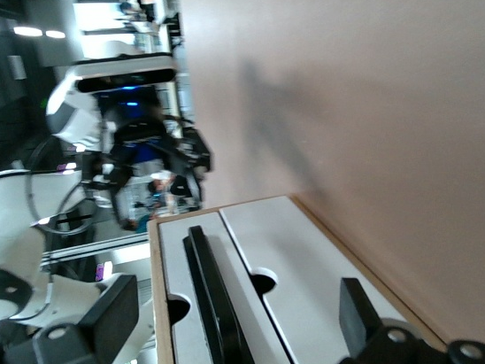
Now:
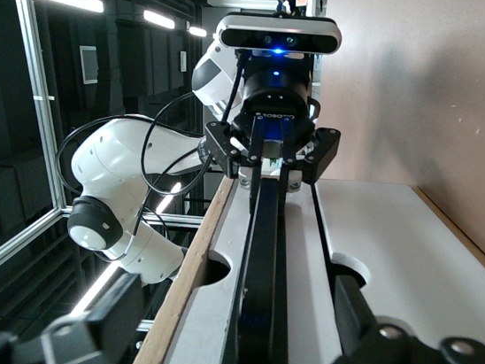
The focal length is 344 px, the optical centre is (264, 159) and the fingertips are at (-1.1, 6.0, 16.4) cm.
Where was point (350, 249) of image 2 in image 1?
[261, 261]
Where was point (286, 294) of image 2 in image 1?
[230, 308]
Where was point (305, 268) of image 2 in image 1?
[238, 284]
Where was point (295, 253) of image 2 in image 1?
[227, 276]
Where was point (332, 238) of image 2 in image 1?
[247, 257]
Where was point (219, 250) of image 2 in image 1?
[175, 291]
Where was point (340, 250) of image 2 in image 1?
[254, 262]
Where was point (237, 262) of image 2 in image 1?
[192, 296]
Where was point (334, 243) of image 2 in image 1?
[250, 260]
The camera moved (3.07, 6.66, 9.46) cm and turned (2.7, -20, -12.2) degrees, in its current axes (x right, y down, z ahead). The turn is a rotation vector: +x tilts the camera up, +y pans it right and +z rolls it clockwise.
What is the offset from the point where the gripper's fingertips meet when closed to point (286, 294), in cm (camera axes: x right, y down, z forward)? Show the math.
Same point in image 1: (230, 308)
Lens distortion: small
Without the rotation = (230, 308) rotated by (-2.7, 20, 12.2) degrees = (317, 331)
Parallax in y = 331 - 294 = 37 px
Pixels from centre = 331 - 159 = 172 px
Depth = (focal length * move down - pixels from centre * move ahead) / parallax = (344 * 6.66 - 172 * 9.46) / 37 = (2291.04 - 1627.12) / 37 = 663.92 / 37 = 17.9 cm
Right of the camera = (x - centre x) * depth / focal length = (286 - 264) * 17.9 / 344 = 1.1 cm
Down from the camera = (y - centre y) * depth / focal length = (294 - 159) * 17.9 / 344 = 7.0 cm
Offset = (right, down, depth) - fingertips = (1.1, 7.0, 17.9) - (-1.1, 6.0, 16.4) = (2.2, 1.0, 1.5) cm
Would closing now pinch that exact spot? maybe
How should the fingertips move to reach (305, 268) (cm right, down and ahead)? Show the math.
Same point in image 1: (238, 284)
Lens distortion: small
Without the rotation = (238, 284) rotated by (-2.7, 20, 12.2) degrees = (331, 310)
Parallax in y = 310 - 268 = 42 px
Pixels from centre = 310 - 159 = 151 px
Depth = (focal length * move down - pixels from centre * move ahead) / parallax = (344 * 6.66 - 151 * 9.46) / 42 = (2291.04 - 1428.46) / 42 = 862.58 / 42 = 20.5 cm
Right of the camera = (x - centre x) * depth / focal length = (305 - 264) * 20.5 / 344 = 2.4 cm
Down from the camera = (y - centre y) * depth / focal length = (268 - 159) * 20.5 / 344 = 6.5 cm
Offset = (right, down, depth) - fingertips = (2.4, 6.5, 20.5) - (-1.1, 6.0, 16.4) = (3.5, 0.5, 4.1) cm
Would closing now pinch that exact spot? no
